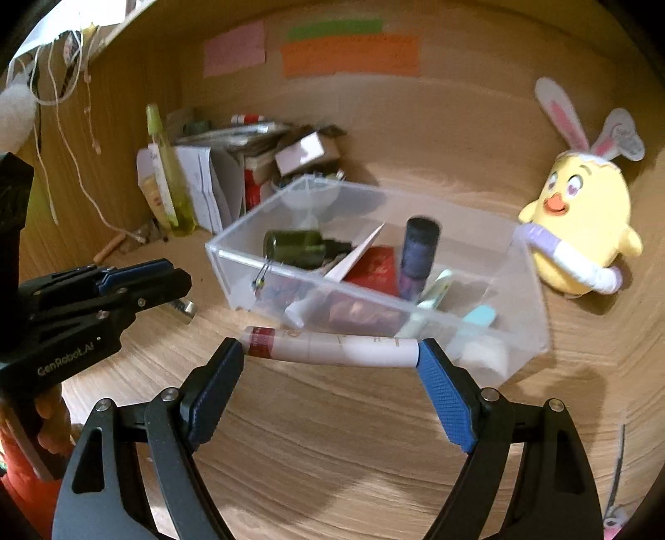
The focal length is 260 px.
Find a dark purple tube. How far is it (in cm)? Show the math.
Location: (417, 258)
Edge pixels: (401, 256), (433, 261)
Apparent span = sqrt((433 - 401)^2 + (261 - 256)^2) = 32 px
Actual span: about 2.4 cm
Depth = focal length * actual span / apparent span = 260 * 2.4 / 32 = 19.5 cm
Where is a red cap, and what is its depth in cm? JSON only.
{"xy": [261, 342], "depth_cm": 11.3}
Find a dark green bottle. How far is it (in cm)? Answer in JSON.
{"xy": [297, 246], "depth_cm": 24.0}
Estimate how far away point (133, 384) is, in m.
0.17
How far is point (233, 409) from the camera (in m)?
0.17
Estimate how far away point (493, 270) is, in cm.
25.4
